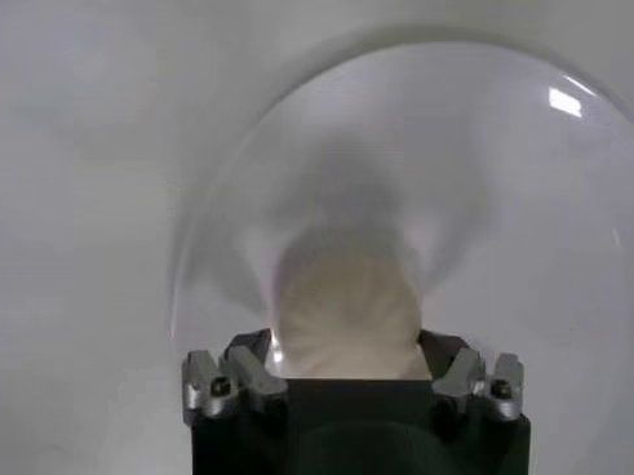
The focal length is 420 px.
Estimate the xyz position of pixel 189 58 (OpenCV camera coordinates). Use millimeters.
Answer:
(-75, -105, 250)

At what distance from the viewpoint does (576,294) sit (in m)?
0.27

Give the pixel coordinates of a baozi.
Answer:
(347, 310)

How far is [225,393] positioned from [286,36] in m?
0.20

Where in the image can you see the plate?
[528,194]

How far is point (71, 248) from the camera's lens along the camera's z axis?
0.25m

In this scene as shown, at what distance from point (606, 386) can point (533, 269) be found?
0.09 meters

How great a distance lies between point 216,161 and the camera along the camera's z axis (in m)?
0.25

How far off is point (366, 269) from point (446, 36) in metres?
0.15

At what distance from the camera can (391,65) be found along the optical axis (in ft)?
0.77

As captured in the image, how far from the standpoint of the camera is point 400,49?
0.23 meters

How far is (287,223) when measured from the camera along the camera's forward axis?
9.68 inches

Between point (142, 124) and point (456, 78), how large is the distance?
18.4 centimetres

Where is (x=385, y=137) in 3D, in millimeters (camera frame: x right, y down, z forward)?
(40, -58, 247)

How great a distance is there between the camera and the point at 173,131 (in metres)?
0.25

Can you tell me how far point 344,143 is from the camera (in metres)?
0.24
